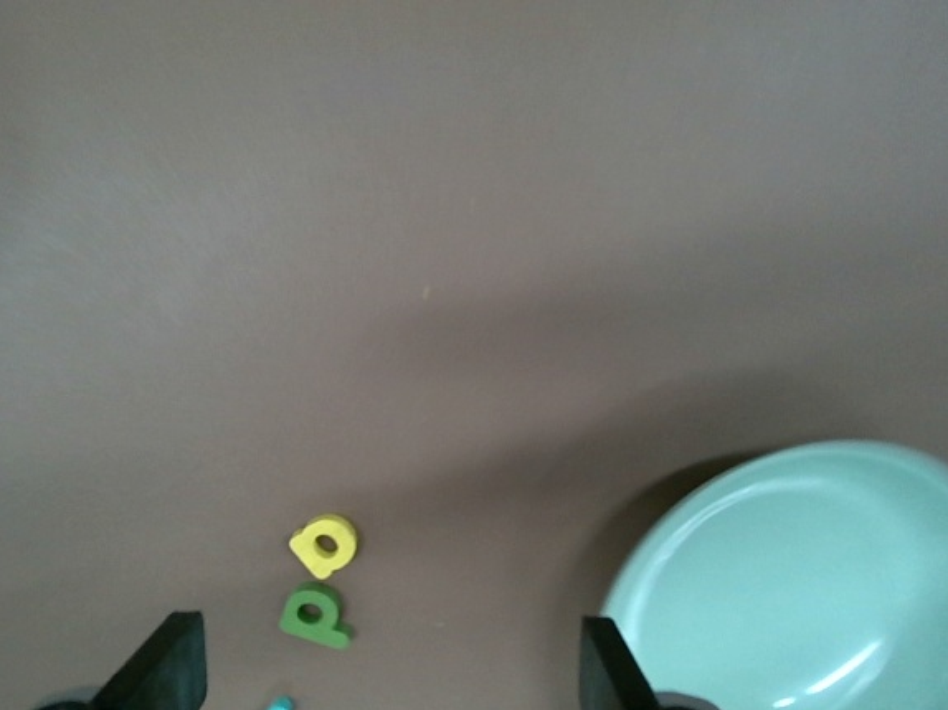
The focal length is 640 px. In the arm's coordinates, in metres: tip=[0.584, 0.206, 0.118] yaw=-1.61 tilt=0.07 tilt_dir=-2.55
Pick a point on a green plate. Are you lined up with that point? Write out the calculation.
Green plate: pixel (793, 598)
Going straight down, the gripper lands at: (401, 486)
Offset right in the image: about 0.186 m
Offset up in the image: about -0.061 m
Image right, in the arm's axes = (cos(yaw), sin(yaw)) = (cos(-1.61), sin(-1.61)) = (-0.039, -0.999)
Image up, in the arm's axes = (-sin(yaw), cos(yaw)) = (0.999, -0.039)
Move = offset right * image right + offset up * image up = 0.186 * (-0.039, -0.999) + (-0.061) * (0.999, -0.039) = (-0.068, -0.183) m
Goal = tip + move = (0.584, 0.206) + (-0.068, -0.183) = (0.516, 0.023) m
Distance to move = sqrt((-0.068)^2 + (-0.183)^2) = 0.195 m
Lined up (within 0.02 m)? 0.195 >= 0.02, so no
